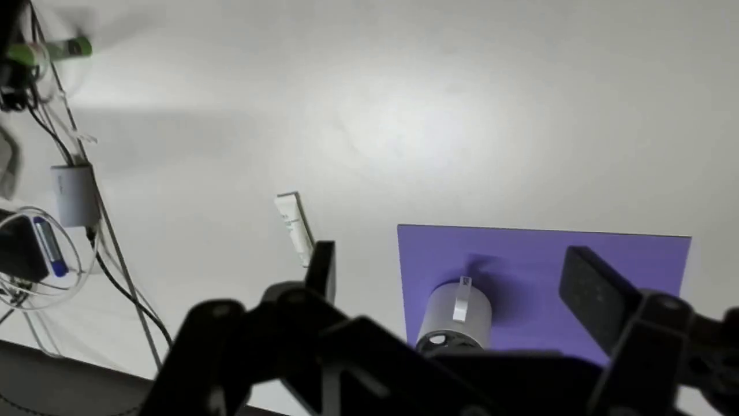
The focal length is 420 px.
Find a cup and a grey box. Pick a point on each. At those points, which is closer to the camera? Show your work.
Cup: pixel (453, 312), depth ≈ 49.9 cm
Grey box: pixel (75, 196), depth ≈ 63.2 cm
Compare the depths: 49.9 < 63.2
Answer: cup
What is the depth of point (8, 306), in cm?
82.7
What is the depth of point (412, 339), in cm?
63.6
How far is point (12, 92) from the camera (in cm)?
58.1
